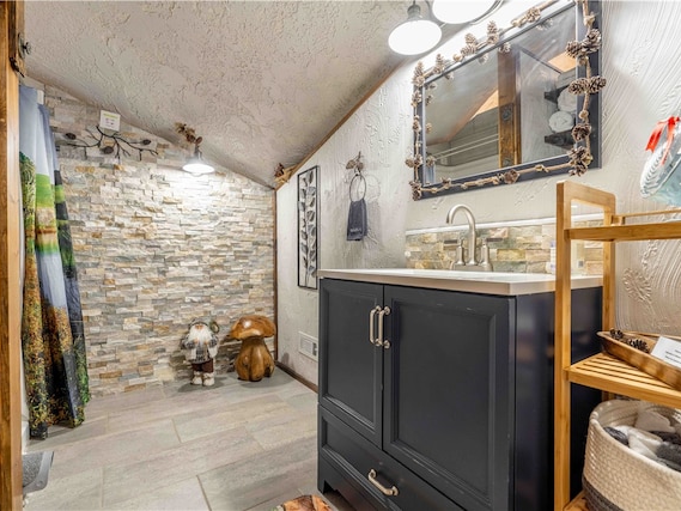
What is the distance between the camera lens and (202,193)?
3.18 meters

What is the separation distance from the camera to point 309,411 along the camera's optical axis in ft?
8.19

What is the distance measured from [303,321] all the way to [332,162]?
133 cm

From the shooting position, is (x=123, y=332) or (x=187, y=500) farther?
(x=123, y=332)

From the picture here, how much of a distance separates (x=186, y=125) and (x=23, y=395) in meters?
2.10

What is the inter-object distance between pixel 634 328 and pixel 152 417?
2723 millimetres

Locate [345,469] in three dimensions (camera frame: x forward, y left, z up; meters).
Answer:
(1.48, -0.02, -0.89)

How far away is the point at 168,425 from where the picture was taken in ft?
7.60

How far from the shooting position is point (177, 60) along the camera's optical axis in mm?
2158

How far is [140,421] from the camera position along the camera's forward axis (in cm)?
237

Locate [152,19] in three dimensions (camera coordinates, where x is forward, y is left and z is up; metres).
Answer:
(1.89, 0.99, 1.25)

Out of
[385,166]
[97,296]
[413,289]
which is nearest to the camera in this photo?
[413,289]

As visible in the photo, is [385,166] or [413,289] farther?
[385,166]

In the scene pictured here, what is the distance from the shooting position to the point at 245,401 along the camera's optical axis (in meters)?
2.67

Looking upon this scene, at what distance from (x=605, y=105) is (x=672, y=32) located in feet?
0.75

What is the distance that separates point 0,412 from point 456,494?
44.7 inches

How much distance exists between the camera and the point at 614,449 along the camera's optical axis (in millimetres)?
818

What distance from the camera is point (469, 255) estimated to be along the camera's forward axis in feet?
4.91

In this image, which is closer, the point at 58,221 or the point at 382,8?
the point at 382,8

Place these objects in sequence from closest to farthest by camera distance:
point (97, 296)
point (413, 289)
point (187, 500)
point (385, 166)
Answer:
point (413, 289), point (187, 500), point (385, 166), point (97, 296)

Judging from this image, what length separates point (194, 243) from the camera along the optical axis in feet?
10.3

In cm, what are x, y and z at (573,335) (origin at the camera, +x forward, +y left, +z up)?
(101, -66, -23)

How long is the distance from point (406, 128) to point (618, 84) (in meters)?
0.96
